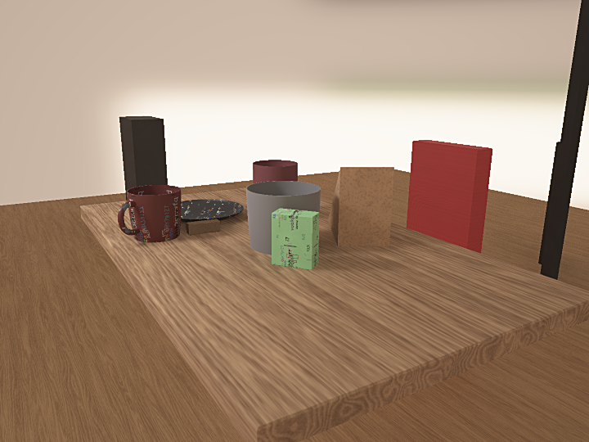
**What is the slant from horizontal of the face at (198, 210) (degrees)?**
2

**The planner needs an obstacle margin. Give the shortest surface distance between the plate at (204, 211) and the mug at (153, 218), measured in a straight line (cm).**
2.2

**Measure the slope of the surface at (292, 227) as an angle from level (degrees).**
90

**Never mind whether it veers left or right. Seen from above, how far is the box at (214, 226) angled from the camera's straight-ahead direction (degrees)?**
62

